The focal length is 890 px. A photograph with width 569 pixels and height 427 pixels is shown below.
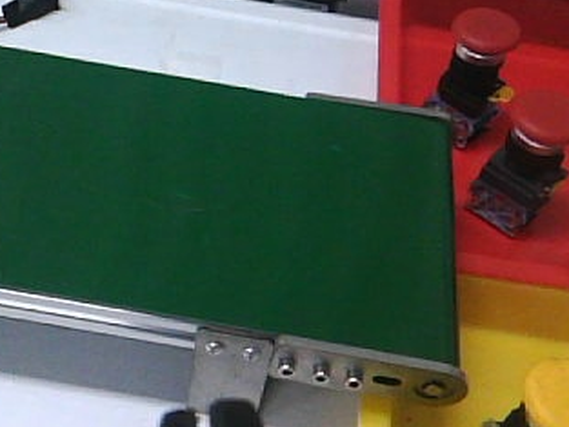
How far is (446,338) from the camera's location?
0.384 meters

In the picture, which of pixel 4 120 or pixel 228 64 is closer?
pixel 4 120

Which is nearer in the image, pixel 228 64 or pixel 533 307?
pixel 533 307

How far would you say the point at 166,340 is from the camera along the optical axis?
379 millimetres

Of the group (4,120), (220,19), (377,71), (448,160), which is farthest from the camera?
(220,19)

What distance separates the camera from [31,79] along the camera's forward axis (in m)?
0.448

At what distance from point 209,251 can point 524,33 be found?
1.098 feet

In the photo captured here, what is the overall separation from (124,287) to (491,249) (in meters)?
0.226

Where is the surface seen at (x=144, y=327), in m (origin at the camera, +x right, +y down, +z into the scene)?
(-0.059, 0.048, 0.373)

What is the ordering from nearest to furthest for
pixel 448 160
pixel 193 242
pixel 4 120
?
pixel 193 242 < pixel 4 120 < pixel 448 160

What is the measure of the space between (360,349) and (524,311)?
0.131m

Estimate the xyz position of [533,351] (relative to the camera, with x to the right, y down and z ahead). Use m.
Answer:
(0.126, 0.071, 0.471)

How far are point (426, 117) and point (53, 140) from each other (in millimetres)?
190

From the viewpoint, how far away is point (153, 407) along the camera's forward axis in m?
0.420

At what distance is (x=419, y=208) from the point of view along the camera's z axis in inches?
16.95

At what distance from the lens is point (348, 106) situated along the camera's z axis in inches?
18.44

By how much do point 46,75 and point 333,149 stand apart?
0.151 m

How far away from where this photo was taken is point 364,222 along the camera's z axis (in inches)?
16.54

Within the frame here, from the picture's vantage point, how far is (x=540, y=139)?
0.468 metres

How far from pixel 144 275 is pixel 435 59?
1.020 ft

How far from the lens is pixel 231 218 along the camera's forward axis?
0.410 metres

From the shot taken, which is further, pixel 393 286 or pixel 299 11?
pixel 299 11

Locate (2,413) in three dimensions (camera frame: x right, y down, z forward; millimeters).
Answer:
(-131, 93, 405)
